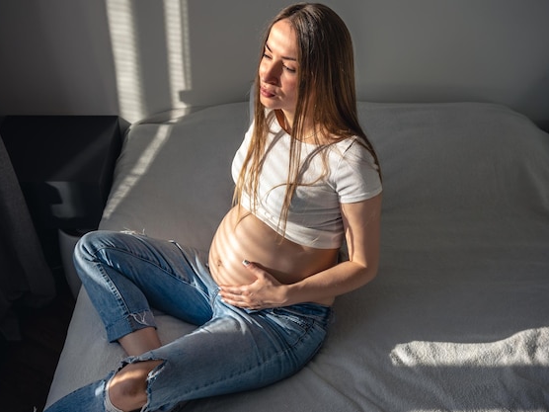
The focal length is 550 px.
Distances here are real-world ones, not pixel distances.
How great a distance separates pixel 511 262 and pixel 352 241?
599 mm

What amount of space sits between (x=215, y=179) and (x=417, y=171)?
600 millimetres

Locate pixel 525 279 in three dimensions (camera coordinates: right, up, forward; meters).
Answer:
(0.63, -0.18, 1.39)

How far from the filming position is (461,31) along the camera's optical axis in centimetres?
182

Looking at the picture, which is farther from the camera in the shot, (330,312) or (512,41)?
(512,41)

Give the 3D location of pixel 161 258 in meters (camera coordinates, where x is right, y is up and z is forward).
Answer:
(-0.25, -0.12, 1.23)

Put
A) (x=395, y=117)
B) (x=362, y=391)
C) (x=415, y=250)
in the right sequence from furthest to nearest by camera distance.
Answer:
(x=395, y=117), (x=415, y=250), (x=362, y=391)

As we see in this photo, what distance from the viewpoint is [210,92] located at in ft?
6.08

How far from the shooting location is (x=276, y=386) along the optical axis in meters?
1.07

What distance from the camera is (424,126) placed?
175 centimetres

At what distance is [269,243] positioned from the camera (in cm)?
112

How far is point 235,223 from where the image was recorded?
118 cm

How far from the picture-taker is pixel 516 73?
1.92 meters

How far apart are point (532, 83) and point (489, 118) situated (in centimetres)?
32

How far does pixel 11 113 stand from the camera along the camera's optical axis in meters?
1.81

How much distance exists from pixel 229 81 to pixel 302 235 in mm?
900

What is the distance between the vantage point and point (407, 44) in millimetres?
1827

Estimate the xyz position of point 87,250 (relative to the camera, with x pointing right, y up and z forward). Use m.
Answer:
(-0.40, -0.10, 1.19)

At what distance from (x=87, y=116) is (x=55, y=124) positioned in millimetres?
109

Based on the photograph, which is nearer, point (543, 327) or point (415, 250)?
point (543, 327)

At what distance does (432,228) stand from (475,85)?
667 millimetres

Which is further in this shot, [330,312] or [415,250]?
[415,250]

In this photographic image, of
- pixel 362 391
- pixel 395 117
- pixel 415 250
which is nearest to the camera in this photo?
pixel 362 391
